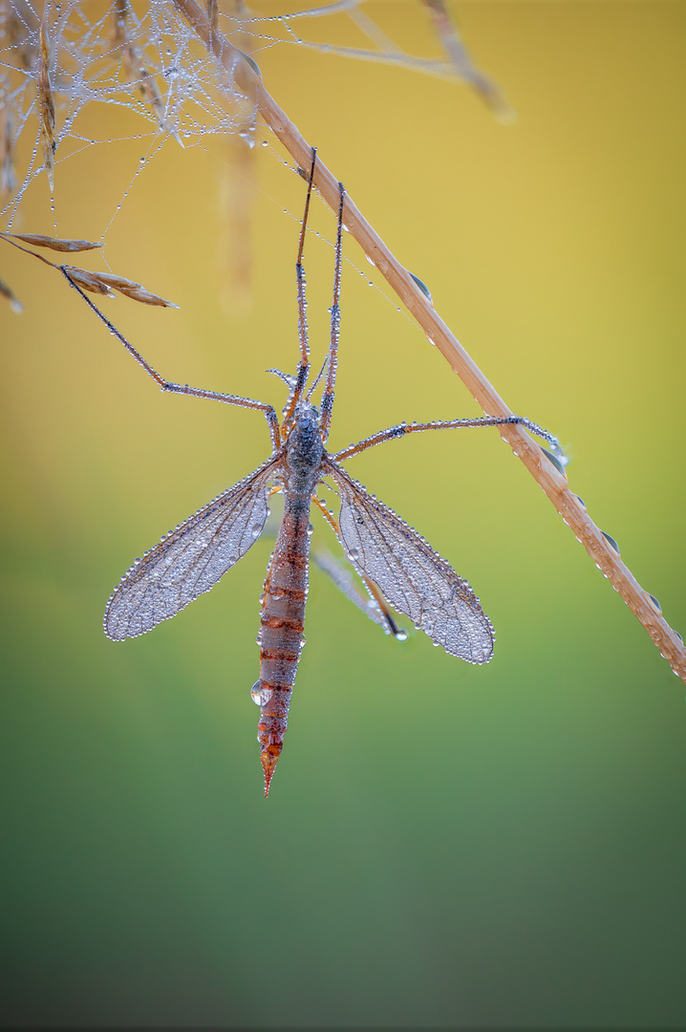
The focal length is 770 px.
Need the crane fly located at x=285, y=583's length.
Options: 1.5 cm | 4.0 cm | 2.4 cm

4.0 cm

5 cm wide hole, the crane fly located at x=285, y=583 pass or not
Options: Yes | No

Yes

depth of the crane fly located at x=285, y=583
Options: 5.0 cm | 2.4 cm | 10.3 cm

5.0 cm

